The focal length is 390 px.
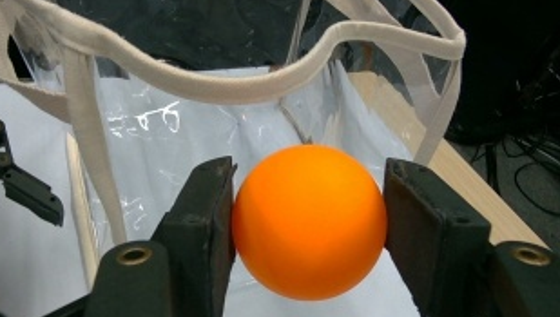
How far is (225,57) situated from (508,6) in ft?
3.960

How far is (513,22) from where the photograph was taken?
4.317 feet

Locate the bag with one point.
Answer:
[193, 66]

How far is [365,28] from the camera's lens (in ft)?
0.691

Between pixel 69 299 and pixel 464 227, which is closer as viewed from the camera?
pixel 464 227

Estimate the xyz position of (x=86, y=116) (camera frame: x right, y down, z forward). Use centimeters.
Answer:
(-7.1, -1.5, 14.3)

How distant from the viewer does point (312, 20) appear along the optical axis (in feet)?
1.298

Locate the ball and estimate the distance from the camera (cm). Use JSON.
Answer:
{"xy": [308, 221], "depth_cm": 8.6}

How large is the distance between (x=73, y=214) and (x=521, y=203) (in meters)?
1.532

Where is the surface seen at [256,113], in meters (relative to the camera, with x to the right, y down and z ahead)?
(-0.027, -0.051, 0.450)

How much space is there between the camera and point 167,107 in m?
0.412

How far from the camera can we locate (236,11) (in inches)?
16.08

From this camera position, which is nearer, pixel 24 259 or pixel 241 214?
pixel 241 214

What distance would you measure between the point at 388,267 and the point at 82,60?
29.3cm

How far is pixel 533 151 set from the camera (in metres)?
1.672

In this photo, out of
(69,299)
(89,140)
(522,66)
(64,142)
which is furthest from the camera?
(522,66)

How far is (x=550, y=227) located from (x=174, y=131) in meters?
1.460

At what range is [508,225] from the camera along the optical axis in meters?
0.437

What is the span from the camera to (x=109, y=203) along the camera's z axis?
173 mm
